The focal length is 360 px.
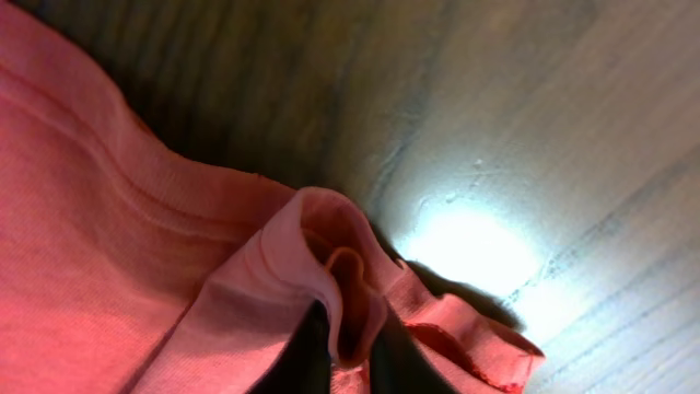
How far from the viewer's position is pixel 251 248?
0.299 feet

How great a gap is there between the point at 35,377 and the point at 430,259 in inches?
5.16

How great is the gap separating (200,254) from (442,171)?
0.066 metres

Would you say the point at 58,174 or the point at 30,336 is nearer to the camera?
the point at 58,174

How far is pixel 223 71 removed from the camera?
0.076m

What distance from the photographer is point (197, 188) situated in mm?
85

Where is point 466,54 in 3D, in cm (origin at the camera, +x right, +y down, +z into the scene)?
(2.6, -3.1, 7.6)

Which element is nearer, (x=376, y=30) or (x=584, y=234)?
(x=376, y=30)

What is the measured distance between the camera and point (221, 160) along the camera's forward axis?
8.3cm

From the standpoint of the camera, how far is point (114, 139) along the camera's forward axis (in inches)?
3.25

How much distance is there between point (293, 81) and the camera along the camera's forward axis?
7.7cm

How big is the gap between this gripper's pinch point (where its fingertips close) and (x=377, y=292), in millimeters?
13

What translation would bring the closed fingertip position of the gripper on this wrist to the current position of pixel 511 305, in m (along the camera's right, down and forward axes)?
(0.048, -0.003, 0.007)

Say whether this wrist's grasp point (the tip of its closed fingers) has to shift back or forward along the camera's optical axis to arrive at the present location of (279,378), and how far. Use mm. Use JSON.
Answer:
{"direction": "back", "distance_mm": 38}

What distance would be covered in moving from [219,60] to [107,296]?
76 mm

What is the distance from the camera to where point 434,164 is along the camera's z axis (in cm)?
8.5

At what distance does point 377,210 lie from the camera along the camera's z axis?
0.089m

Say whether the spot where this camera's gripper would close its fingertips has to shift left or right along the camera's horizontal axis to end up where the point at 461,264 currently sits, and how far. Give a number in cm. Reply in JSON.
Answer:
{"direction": "right", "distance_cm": 3.1}

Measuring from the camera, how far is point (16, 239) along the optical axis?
0.306 feet

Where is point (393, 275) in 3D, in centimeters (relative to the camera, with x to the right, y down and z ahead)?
(1.2, 2.1, 9.2)

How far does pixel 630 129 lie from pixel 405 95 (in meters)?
0.056

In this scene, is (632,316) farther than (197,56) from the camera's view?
Yes

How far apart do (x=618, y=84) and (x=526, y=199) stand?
0.106ft

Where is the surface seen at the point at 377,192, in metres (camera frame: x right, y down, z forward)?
(0.008, -0.001, 0.087)

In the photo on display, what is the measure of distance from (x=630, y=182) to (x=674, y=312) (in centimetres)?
4.9
